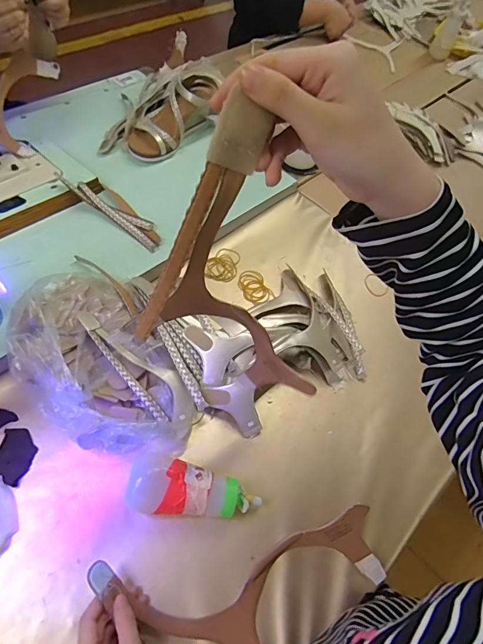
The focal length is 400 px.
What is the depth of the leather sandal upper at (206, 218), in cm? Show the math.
Opposite edges: (257, 104), (257, 390)
Physical size ≈ 25.2 cm
Size in pixels = 390 - 104 = 286 px
Depth = focal length * physical size / size in pixels = 400 * 25.2 / 286 = 35.2 cm
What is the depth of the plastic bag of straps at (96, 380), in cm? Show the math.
Opposite edges: (37, 282), (181, 452)
Physical size ≈ 29.1 cm
Size in pixels = sqrt((181 - 37)^2 + (452 - 282)^2) = 223 px
Depth = focal length * physical size / size in pixels = 400 * 29.1 / 223 = 52.2 cm
